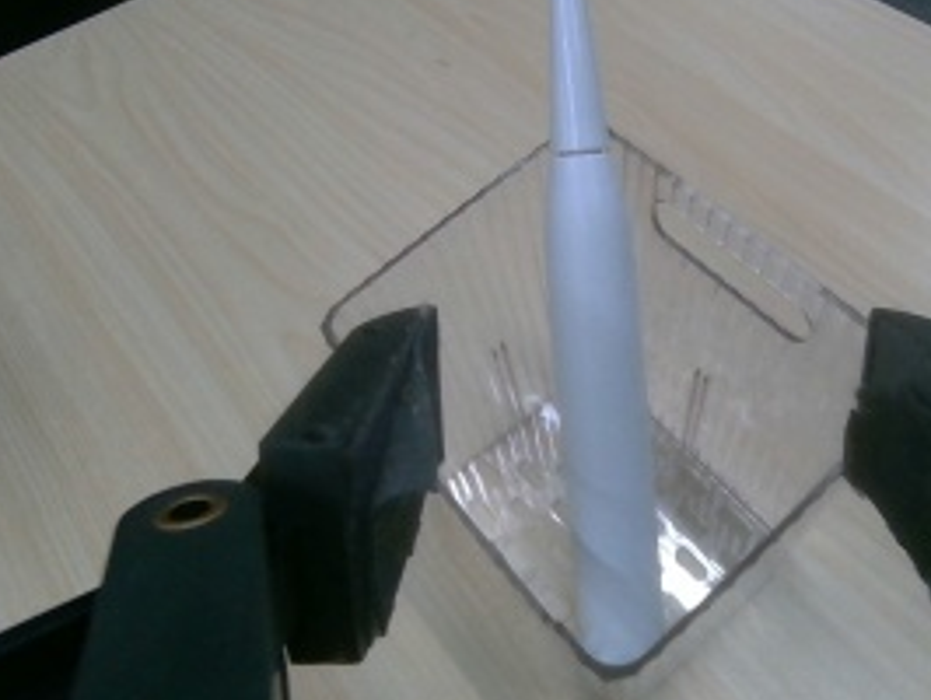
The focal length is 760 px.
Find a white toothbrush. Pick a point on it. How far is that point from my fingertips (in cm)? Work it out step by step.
Where the fingertips would meet: pixel (639, 352), depth ~ 11.2 cm
White toothbrush: pixel (593, 309), depth ~ 19.0 cm
Ahead = object depth - fingertip depth = 19.0 - 11.2 = 7.8 cm
Right of the fingertips ~ -0.5 cm
Down from the fingertips ~ -0.6 cm
Straight-line distance = sqrt(ahead**2 + right**2 + down**2) = sqrt(7.8**2 + (-0.5)**2 + (-0.6)**2) = 7.8 cm
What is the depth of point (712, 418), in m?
0.246
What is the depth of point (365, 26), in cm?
42.4
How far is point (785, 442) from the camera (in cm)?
22.1
